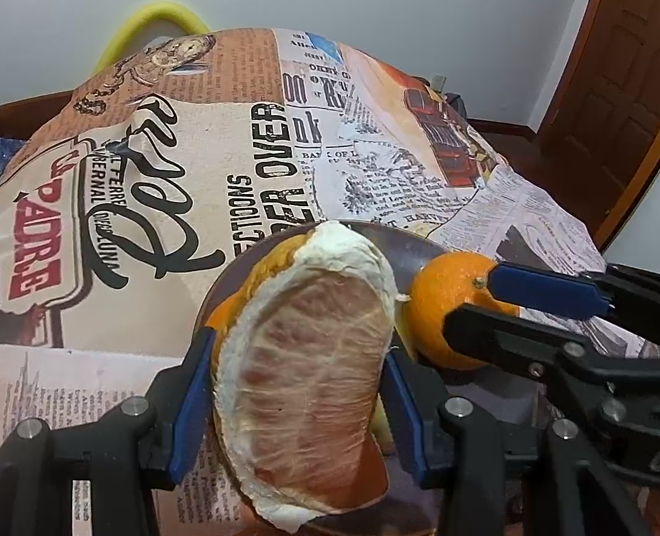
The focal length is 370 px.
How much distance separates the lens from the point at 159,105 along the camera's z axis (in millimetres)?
352

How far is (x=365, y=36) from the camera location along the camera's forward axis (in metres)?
1.328

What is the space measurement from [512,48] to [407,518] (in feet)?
7.073

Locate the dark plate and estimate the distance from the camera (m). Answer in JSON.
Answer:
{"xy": [395, 244], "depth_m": 0.251}

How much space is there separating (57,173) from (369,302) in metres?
0.373

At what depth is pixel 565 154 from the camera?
1825 millimetres

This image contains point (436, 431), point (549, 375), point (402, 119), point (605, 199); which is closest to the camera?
point (436, 431)

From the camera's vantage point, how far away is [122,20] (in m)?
0.926

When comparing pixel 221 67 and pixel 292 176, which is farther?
pixel 221 67

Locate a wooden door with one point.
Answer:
[650, 32]

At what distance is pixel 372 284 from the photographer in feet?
0.314

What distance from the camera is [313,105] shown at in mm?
443

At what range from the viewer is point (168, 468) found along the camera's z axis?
63mm

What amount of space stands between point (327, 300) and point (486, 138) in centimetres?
219.9

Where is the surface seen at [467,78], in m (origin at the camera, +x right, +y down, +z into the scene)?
(0.732, -0.959, 1.659)

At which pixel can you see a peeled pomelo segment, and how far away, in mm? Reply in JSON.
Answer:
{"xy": [304, 371], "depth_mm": 94}

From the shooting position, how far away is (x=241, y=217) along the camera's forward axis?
0.293 meters

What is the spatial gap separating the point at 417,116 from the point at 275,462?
1.588 feet

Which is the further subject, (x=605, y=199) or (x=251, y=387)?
(x=605, y=199)

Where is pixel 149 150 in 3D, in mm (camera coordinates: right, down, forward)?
(-173, -112, 316)
